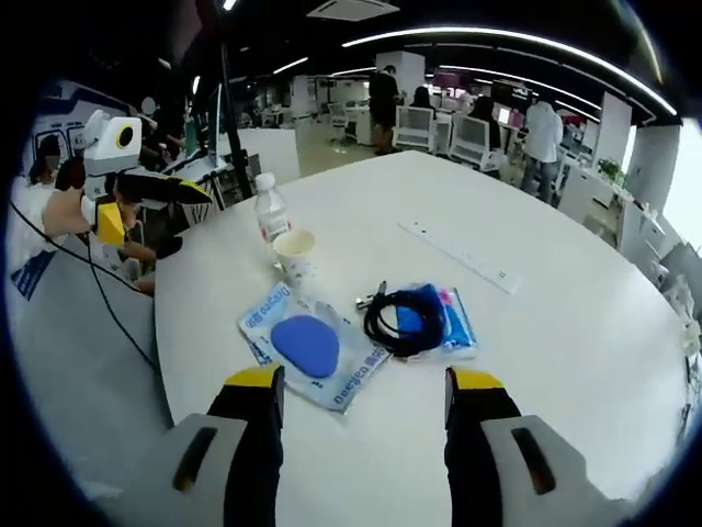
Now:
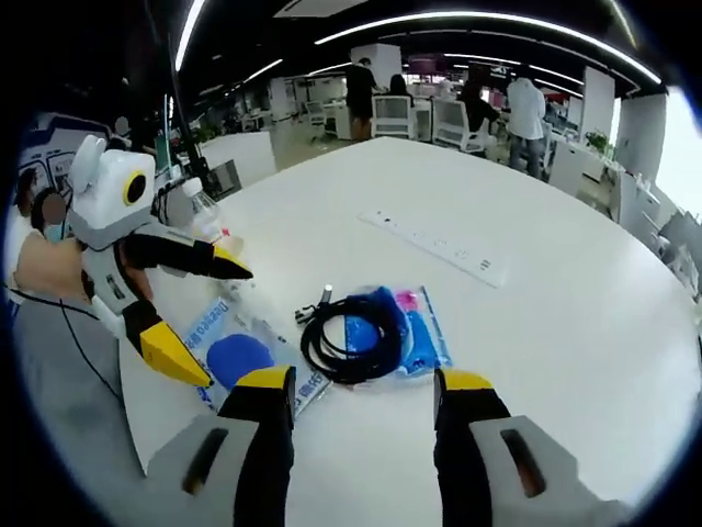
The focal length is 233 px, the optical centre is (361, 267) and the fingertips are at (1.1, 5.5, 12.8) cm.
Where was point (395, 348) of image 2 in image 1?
[437, 331]
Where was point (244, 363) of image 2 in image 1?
[311, 340]
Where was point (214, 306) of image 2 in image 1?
[276, 291]
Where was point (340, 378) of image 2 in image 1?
[395, 352]
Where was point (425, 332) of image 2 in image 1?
[458, 321]
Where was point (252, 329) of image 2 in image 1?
[316, 312]
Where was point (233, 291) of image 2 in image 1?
[296, 278]
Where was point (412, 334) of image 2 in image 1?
[450, 322]
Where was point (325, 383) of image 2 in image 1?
[387, 355]
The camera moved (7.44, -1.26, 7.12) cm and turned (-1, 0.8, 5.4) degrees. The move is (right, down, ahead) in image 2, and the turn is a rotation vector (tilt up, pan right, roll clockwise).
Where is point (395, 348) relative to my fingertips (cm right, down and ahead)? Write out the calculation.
Same point in image 1: (437, 331)
Lens distortion: too large to triangulate
Estimated depth ≈ 23.3 cm
Right of the camera ≈ 3.6 cm
Down from the camera ≈ 8.5 cm
Offset = (right, down, depth) - fingertips = (3.6, 8.5, 23.3) - (1.1, 5.5, 12.8) = (2.5, 3.0, 10.5) cm
Between the fingers? no
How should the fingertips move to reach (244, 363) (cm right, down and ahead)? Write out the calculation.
Same point in image 1: (311, 340)
Lens distortion: too large to triangulate
Estimated depth ≈ 23.0 cm
Right of the camera ≈ -13.7 cm
Down from the camera ≈ 11.2 cm
Offset = (right, down, depth) - fingertips = (-13.7, 11.2, 23.0) - (1.1, 5.5, 12.8) = (-14.8, 5.7, 10.2) cm
Between the fingers? no
